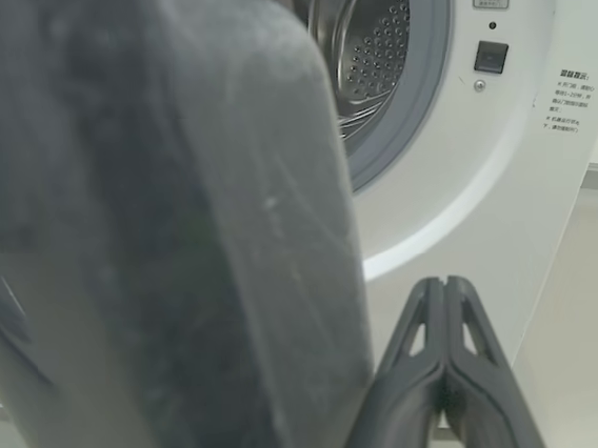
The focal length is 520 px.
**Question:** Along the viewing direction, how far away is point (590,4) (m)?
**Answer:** That's 0.30 m.

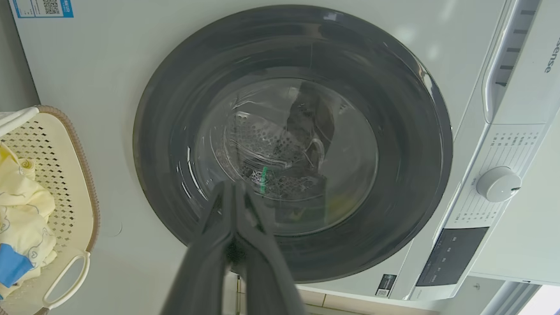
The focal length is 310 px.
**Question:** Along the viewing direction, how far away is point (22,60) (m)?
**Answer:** That's 0.48 m.

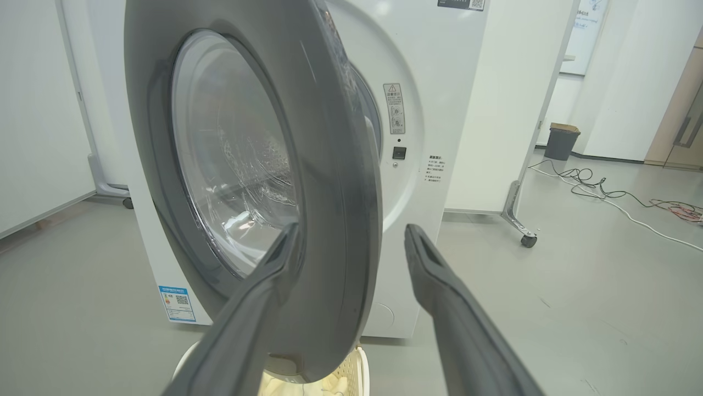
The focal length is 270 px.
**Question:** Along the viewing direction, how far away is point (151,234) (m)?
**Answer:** That's 0.52 m.

